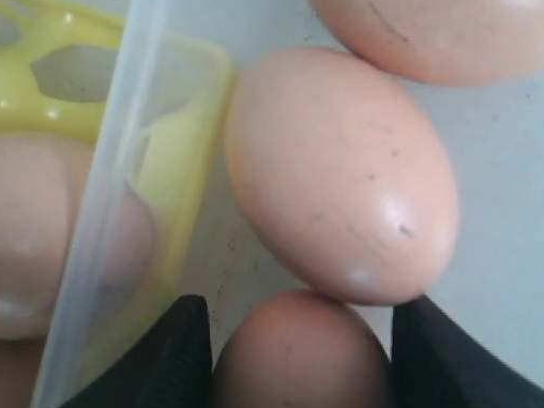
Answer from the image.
Q: 0.12 m — is the surface at 157,346 closer than that to the camera?
A: Yep.
Q: Tell me which of the surface at 448,172 and the surface at 209,12 sits nearer to the lens.
A: The surface at 448,172.
Q: Need to know if the surface at 69,73 is further from the camera than the surface at 167,330.
A: Yep.
Q: Let me know the depth of the surface at 162,266.
A: 0.119 m.
Q: Tell me if the surface at 443,237 is nearer to the camera than 0.043 m.
A: Nope.
